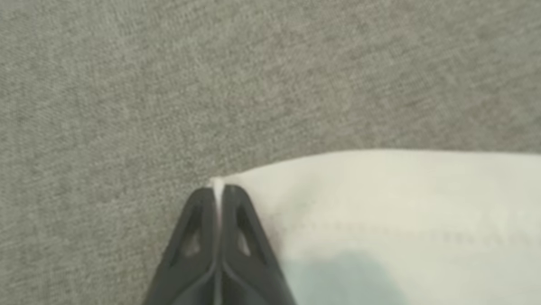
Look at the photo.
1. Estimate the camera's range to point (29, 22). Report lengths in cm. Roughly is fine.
12 cm
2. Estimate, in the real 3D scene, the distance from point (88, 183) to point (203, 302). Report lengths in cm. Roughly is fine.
4 cm
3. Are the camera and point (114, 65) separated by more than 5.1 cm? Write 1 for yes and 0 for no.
1
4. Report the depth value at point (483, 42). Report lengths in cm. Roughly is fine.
10 cm
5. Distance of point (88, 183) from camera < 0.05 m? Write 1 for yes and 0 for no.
0
